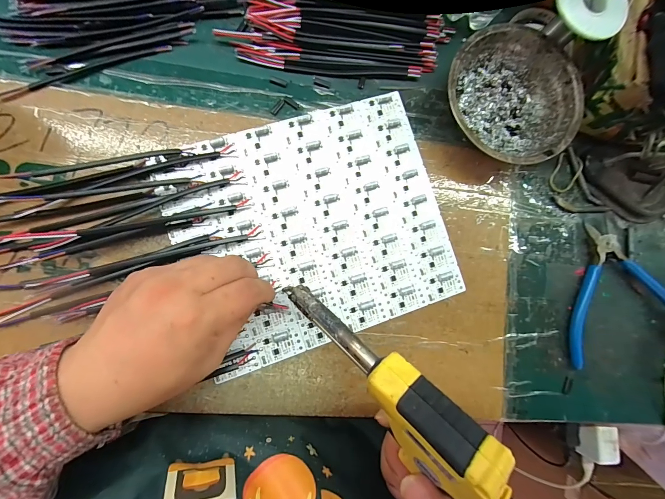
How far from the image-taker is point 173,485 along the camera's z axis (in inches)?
7.54

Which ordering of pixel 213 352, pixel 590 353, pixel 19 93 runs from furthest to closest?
pixel 590 353
pixel 19 93
pixel 213 352

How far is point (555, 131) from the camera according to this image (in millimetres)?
283

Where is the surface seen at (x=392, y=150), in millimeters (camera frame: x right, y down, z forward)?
(57, -95, 283)

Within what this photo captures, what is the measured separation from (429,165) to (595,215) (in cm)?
19.0

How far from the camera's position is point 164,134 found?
0.260 m

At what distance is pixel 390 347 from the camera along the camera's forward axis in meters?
0.274

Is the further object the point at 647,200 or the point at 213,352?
the point at 647,200

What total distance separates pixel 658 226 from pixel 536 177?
0.487 ft

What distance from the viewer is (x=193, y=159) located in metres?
0.260

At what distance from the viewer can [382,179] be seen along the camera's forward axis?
0.923 feet

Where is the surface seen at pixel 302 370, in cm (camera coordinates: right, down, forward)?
(-2.7, 10.7, 26.2)

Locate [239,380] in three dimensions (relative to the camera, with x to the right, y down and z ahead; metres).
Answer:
(-0.080, 0.113, 0.254)

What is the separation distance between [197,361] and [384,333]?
160mm

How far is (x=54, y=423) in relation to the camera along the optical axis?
162mm

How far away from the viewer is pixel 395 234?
0.278 meters

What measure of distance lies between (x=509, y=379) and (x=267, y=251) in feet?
0.861

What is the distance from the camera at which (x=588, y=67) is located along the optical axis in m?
0.297

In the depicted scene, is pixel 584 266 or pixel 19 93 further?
pixel 584 266

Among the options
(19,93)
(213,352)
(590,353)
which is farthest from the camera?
(590,353)

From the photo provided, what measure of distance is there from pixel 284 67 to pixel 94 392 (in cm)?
29.0

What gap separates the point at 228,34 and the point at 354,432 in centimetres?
37.9

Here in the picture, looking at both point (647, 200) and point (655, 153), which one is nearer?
point (655, 153)
